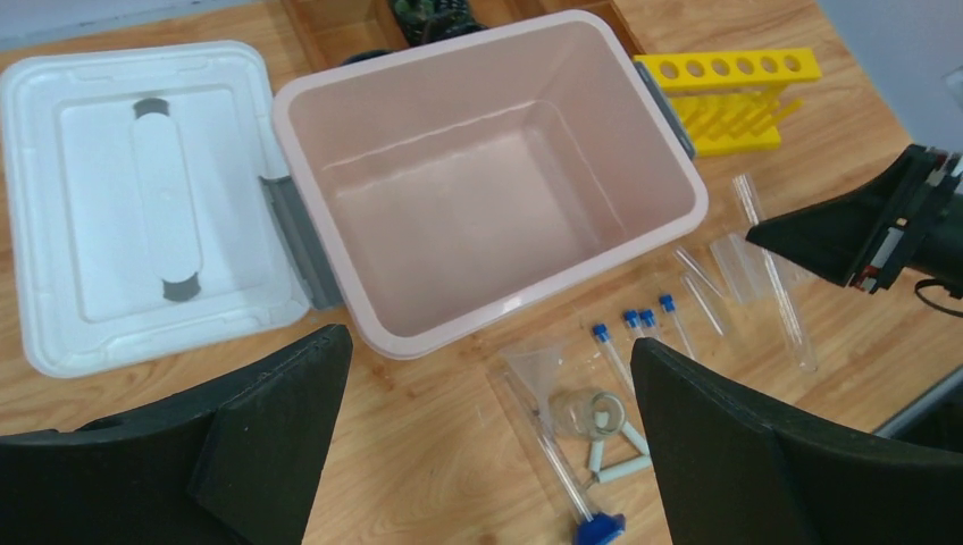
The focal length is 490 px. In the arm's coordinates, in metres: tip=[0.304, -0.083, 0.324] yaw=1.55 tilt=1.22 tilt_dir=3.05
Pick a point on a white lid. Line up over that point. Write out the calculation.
White lid: pixel (155, 275)
Where the gripper would land: (424, 410)
Error right in the image ≈ -0.241 m
Error up in the image ≈ 0.103 m
Image right, in the arm's axes = (cos(yaw), sin(yaw)) = (cos(1.55), sin(1.55)) = (0.021, 1.000)
Image up, in the arm's axes = (-sin(yaw), cos(yaw)) = (-1.000, 0.021)
Move = error right * image right + error up * image up = -0.241 * (0.021, 1.000) + 0.103 * (-1.000, 0.021) = (-0.108, -0.239) m
Target = tip + move = (0.304, -0.083) + (-0.108, -0.239) = (0.196, -0.322) m
Length of the move = sqrt((-0.108)^2 + (-0.239)^2) = 0.262 m
Lined up before the move (within 0.02 m)? 0.262 >= 0.02, so no
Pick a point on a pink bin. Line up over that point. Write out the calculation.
Pink bin: pixel (493, 170)
Where the gripper would land: (424, 410)
Error right in the image ≈ 0.056 m
Error up in the image ≈ 0.246 m
Image right, in the arm's axes = (cos(yaw), sin(yaw)) = (cos(1.55), sin(1.55)) = (0.021, 1.000)
Image up, in the arm's axes = (-sin(yaw), cos(yaw)) = (-1.000, 0.021)
Move = error right * image right + error up * image up = 0.056 * (0.021, 1.000) + 0.246 * (-1.000, 0.021) = (-0.245, 0.061) m
Target = tip + move = (0.304, -0.083) + (-0.245, 0.061) = (0.059, -0.022) m
Length of the move = sqrt((-0.245)^2 + 0.061^2) = 0.252 m
Lined up before the move (within 0.02 m)? 0.252 >= 0.02, so no
